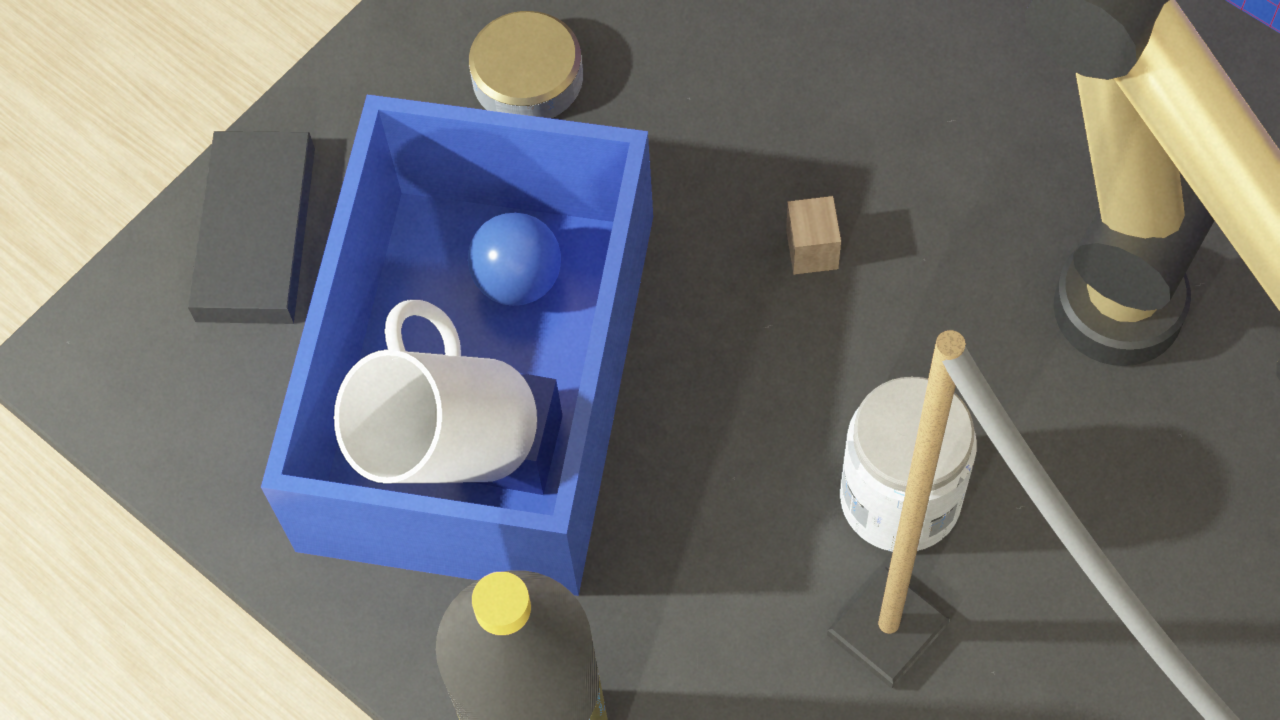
- From where the camera sits, does the spot at pixel 196,135 lie nearer than the spot at pixel 464,653? Yes or no?
- no
- What's the distance from my viewpoint to the jar near 890,460? A rough figure will do.
- approximately 1.3 m
- Tell me the distance between the camera and the ball near 514,259. A rough figure will do.
- approximately 1.5 m
